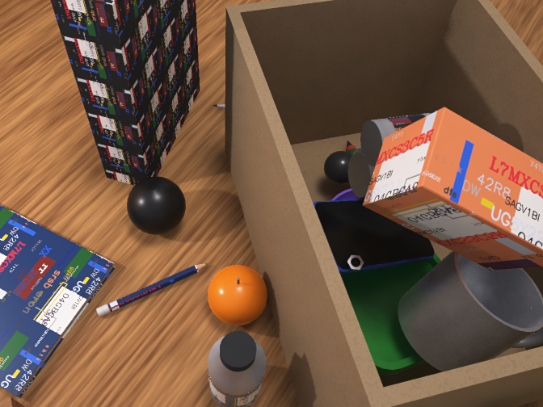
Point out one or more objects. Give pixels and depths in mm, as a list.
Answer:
- ball (338, 167): 605 mm
- nut (358, 260): 470 mm
- pencil (149, 289): 558 mm
- mug (464, 322): 418 mm

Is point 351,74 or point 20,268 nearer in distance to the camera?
point 20,268

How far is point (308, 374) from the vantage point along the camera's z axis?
450 mm

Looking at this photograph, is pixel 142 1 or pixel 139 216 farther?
pixel 139 216

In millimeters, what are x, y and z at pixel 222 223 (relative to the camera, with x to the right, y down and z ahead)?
(-59, 24, 621)

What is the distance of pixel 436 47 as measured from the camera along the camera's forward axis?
2.017 feet

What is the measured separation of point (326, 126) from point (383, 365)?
0.329 metres

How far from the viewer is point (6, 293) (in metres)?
0.538

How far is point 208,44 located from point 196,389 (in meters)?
0.513

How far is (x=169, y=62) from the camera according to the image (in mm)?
585

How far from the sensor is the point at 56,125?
2.245 ft

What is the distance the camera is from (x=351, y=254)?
48.1 centimetres

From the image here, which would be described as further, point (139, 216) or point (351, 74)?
point (351, 74)

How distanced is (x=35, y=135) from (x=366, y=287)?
1.534ft

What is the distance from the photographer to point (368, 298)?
516 mm

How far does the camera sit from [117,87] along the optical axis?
1.636ft

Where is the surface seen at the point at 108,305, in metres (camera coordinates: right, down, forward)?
(-0.173, 0.109, 0.544)

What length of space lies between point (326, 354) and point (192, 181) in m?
0.335
